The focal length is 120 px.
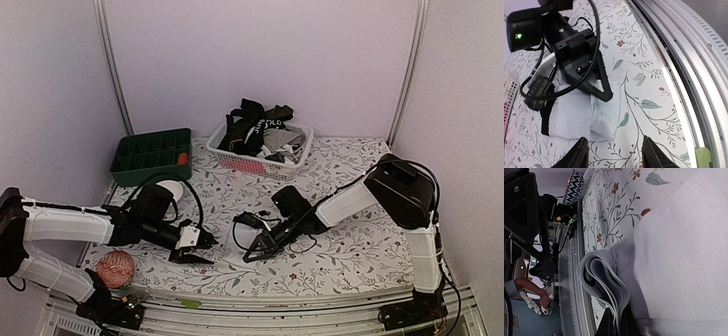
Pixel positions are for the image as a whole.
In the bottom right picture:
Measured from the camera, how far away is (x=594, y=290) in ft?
0.30

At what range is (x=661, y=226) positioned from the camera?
0.08m

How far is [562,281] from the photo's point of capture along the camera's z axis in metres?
0.52

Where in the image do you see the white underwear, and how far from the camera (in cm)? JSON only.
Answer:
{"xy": [672, 255], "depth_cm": 6.8}

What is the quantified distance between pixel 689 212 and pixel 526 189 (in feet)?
0.48

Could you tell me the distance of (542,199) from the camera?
0.30 meters

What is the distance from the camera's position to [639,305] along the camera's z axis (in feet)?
0.27

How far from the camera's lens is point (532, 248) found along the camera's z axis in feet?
0.42

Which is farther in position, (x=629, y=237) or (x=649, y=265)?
(x=629, y=237)

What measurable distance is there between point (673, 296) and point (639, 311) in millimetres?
33

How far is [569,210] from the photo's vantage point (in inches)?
14.49

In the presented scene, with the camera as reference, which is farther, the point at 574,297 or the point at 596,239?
the point at 574,297

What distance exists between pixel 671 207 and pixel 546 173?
58.6 centimetres

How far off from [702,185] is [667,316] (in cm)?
8.6

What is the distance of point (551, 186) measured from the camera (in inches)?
18.35

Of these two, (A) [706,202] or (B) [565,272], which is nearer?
(A) [706,202]

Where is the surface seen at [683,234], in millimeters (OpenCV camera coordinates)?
(41, -10, 65)

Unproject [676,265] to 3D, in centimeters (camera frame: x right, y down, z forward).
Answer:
(3.5, 0.9, 6.4)
